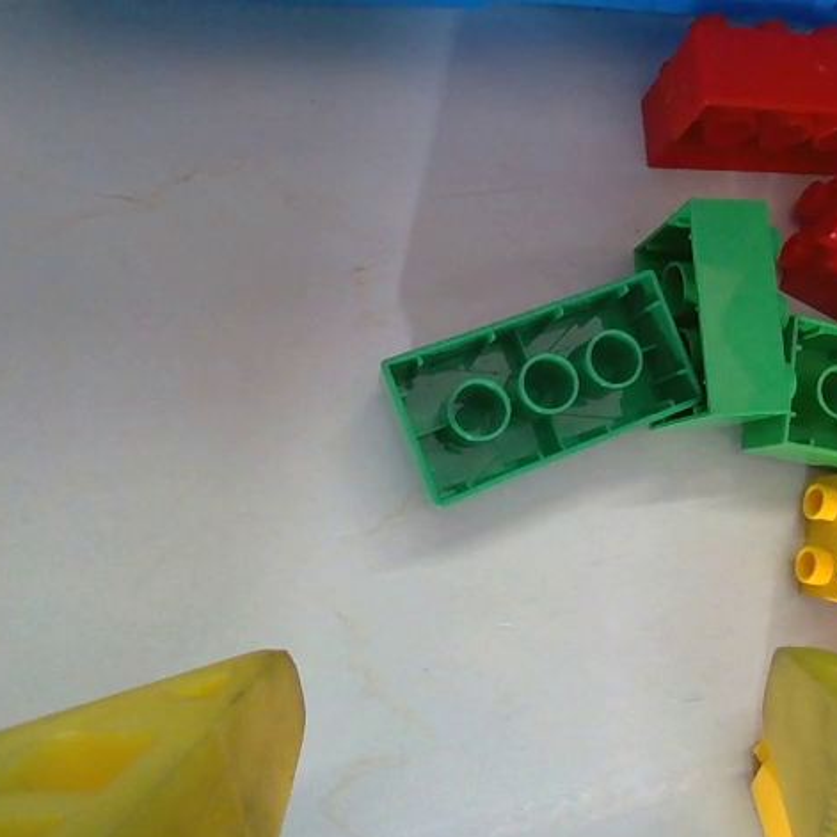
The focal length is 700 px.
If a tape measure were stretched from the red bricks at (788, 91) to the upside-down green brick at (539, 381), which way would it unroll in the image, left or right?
Left
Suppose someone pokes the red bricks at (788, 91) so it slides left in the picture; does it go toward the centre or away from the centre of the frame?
Toward the centre
